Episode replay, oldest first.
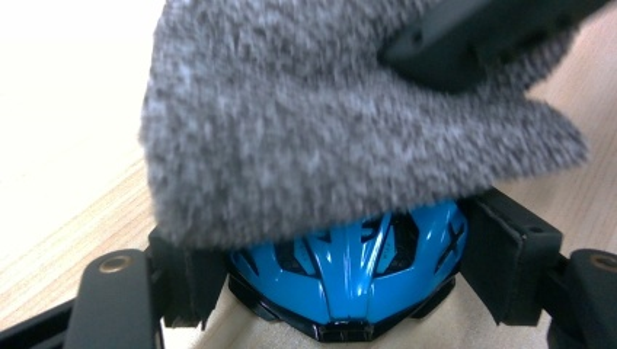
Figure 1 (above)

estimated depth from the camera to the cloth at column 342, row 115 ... 6.6 cm
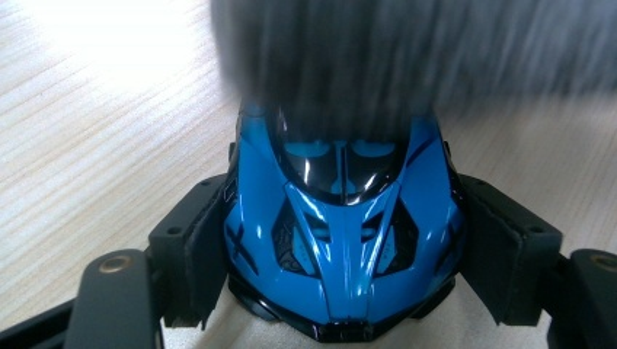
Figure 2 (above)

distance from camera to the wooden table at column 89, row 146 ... 12.5 cm
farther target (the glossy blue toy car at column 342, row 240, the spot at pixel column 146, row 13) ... The spot at pixel column 146, row 13
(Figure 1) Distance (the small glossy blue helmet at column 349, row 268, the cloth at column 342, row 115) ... 3.5 cm
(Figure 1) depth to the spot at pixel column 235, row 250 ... 7.7 cm
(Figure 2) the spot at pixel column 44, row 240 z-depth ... 10.5 cm
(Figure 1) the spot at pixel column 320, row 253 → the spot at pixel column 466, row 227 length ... 3.7 cm
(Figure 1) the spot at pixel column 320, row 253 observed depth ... 7.5 cm
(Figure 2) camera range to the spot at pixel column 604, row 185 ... 11.6 cm
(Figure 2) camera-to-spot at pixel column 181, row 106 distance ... 13.5 cm
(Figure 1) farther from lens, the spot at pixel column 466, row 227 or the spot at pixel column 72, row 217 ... The spot at pixel column 72, row 217
